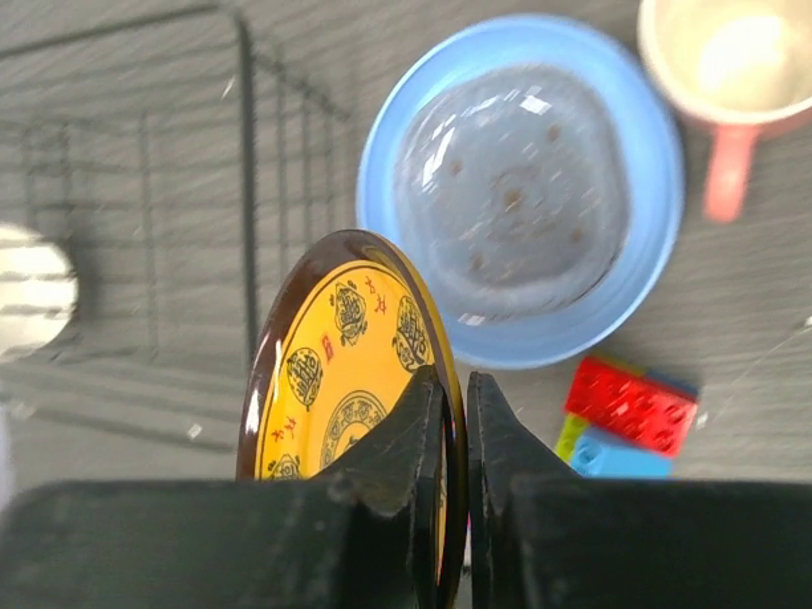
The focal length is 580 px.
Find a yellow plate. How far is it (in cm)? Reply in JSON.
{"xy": [353, 332], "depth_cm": 17.8}
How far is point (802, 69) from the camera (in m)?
0.279
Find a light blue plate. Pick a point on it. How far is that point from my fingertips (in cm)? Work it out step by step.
Where the fingertips would meet: pixel (455, 385), depth: about 14.9 cm
Light blue plate: pixel (516, 40), depth: about 32.2 cm
Forward = object depth - fingertip depth = 32.2 - 14.9 = 17.3 cm
Right of the fingertips: about 3.1 cm
Down from the fingertips: about -17.5 cm
Total distance = sqrt(forward^2 + right^2 + down^2) = sqrt(17.3^2 + 3.1^2 + (-17.5)^2) = 24.8 cm
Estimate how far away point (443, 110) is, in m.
0.357
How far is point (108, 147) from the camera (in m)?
0.520
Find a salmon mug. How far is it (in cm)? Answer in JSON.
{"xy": [751, 60], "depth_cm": 28.9}
